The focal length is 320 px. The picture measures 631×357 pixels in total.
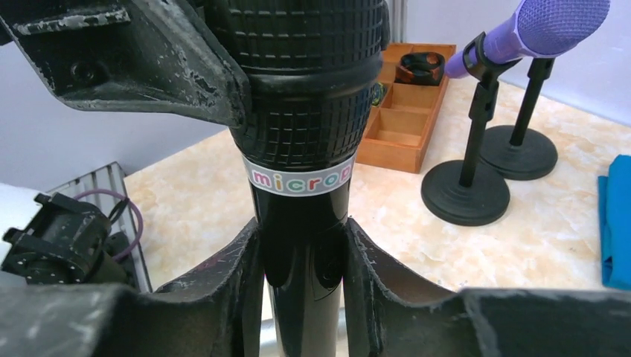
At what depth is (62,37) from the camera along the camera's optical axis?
0.09 meters

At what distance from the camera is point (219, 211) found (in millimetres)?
497

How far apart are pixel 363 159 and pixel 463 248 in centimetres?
20.1

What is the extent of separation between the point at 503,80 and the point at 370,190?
16.06 inches

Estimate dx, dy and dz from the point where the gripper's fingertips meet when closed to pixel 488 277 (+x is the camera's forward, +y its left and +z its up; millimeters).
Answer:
(210, -198, -89)

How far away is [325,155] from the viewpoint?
8.8 centimetres

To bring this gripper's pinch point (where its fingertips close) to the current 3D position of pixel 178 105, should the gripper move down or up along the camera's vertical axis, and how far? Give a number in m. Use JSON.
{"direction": "up", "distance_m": 0.040}

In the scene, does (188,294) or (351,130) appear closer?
(188,294)

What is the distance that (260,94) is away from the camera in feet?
0.24

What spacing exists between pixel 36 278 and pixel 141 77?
332 millimetres

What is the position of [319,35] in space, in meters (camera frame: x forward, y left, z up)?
(0.068, -0.001, 0.031)

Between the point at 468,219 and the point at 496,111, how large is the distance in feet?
0.88

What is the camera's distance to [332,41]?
0.07 meters

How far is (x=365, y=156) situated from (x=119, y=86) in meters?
0.43

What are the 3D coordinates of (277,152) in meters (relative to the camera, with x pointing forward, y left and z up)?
(0.085, 0.010, 0.008)

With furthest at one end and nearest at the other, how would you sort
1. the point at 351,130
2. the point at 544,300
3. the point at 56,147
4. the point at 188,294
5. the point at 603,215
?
the point at 56,147
the point at 603,215
the point at 351,130
the point at 188,294
the point at 544,300

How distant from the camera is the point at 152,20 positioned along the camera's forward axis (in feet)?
0.24

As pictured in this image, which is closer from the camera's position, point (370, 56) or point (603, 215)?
point (370, 56)

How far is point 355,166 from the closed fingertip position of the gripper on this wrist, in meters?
0.38

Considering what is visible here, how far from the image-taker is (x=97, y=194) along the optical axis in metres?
0.56

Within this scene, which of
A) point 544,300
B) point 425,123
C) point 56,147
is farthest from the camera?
point 56,147

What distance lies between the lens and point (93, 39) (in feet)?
0.31

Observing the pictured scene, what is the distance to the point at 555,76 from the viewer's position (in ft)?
1.88

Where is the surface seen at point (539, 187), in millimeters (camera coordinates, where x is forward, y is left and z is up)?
(435, -305, -9)

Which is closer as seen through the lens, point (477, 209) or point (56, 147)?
point (477, 209)

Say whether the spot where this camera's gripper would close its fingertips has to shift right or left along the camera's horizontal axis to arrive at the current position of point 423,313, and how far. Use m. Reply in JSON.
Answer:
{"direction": "right", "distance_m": 0.018}

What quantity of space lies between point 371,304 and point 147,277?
442 mm
